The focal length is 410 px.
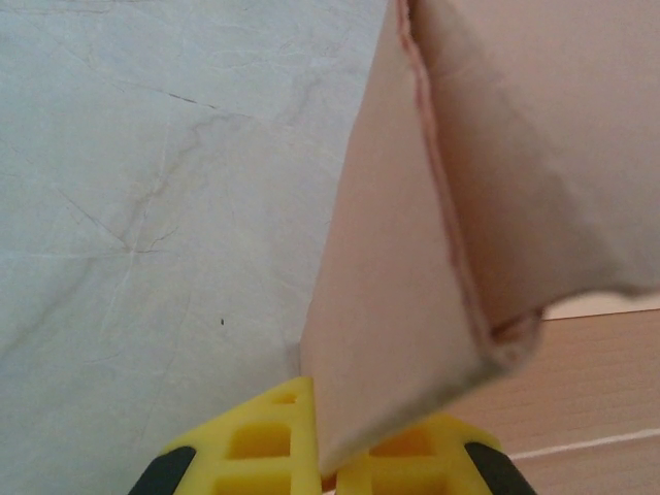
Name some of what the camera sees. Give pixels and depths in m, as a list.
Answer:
- box (392, 310): 0.057 m

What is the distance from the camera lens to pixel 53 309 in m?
0.100

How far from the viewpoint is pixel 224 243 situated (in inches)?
5.06

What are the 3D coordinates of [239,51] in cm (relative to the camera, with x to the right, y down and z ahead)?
(-3.8, -8.9, 18.2)

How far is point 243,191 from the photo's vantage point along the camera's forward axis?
0.142m

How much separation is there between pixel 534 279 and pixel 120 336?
98 millimetres

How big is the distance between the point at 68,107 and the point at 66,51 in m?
0.029

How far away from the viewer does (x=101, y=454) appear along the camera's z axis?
0.089 meters

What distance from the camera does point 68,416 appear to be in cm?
9.0

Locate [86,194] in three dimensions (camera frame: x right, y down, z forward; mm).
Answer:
(-71, -16, 119)

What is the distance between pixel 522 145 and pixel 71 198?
4.69 inches

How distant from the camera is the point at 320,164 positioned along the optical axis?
16.4 cm

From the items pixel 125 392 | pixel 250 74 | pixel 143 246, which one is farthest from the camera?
pixel 250 74

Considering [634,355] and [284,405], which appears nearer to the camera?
[284,405]

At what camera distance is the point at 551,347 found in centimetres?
13.8

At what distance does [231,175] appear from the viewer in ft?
0.471

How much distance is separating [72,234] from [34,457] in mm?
56

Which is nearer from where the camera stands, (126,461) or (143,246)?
(126,461)
